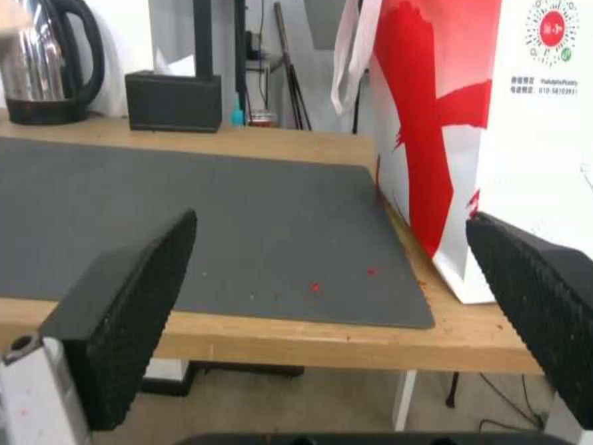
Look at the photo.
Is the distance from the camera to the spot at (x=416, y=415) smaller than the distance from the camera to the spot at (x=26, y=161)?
no
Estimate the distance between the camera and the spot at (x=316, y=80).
2919 millimetres
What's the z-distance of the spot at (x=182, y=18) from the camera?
966 millimetres
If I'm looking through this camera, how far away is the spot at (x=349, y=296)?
316 millimetres
